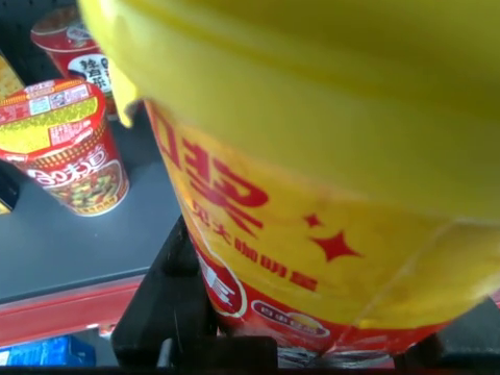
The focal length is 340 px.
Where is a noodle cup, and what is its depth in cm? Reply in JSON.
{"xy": [53, 146], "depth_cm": 24.9}
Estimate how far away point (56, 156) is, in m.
0.251
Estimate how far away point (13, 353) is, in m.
0.538
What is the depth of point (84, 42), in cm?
33.1
